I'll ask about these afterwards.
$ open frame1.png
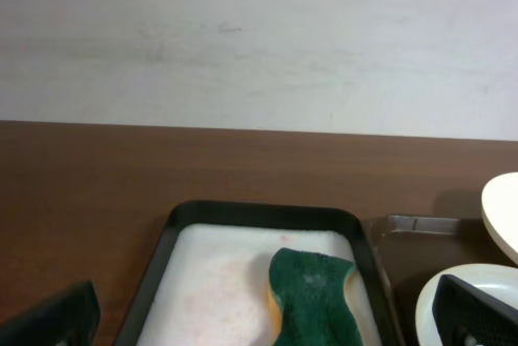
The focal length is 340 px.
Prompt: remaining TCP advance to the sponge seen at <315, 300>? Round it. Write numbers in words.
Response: twelve centimetres

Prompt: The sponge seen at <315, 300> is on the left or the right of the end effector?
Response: right

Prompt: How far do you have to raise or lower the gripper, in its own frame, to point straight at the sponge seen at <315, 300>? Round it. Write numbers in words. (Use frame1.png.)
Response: down by thirteen centimetres

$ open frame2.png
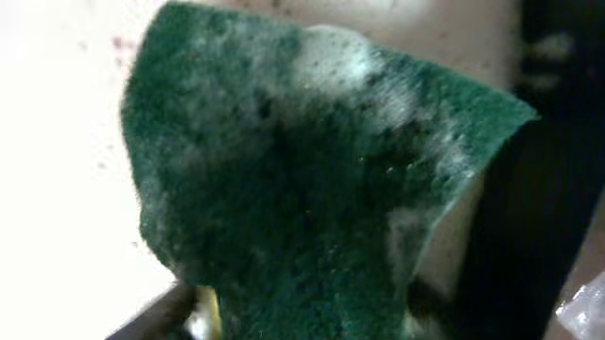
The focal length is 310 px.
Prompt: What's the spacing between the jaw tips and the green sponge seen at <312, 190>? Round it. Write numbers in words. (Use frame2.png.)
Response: three centimetres

